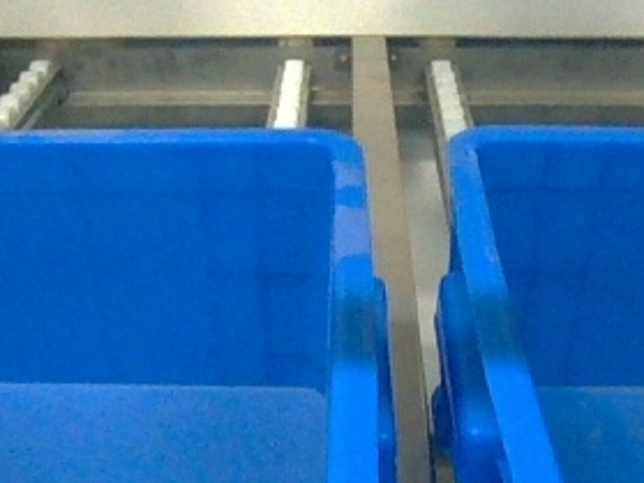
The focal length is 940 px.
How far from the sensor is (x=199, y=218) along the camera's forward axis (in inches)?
19.34

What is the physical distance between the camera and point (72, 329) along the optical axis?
52.8 cm

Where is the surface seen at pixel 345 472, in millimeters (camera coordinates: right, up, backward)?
(7, -68, -269)

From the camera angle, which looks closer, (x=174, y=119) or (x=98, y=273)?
(x=98, y=273)

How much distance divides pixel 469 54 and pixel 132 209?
2.270 ft

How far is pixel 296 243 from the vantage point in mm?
495

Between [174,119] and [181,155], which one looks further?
[174,119]

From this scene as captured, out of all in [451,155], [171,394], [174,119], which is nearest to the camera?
[451,155]

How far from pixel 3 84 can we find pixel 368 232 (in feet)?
2.614

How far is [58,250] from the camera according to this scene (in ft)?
1.653

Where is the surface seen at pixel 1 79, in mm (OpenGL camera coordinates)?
(-358, 177, -1078)

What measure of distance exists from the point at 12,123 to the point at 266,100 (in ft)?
0.931

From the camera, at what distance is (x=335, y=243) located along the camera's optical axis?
391 millimetres

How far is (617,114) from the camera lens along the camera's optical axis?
1095 mm

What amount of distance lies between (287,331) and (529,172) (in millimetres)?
156

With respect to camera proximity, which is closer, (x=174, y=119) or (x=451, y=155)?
(x=451, y=155)

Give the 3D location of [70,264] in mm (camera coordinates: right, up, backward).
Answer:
(-136, -13, -508)

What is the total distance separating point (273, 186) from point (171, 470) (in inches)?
6.32

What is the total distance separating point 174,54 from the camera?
1.104 m

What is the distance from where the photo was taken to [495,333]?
1.085ft

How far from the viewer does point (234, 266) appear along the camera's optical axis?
505 mm

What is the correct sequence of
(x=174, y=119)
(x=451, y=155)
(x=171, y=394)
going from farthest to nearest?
(x=174, y=119)
(x=171, y=394)
(x=451, y=155)

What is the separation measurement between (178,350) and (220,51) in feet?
2.084
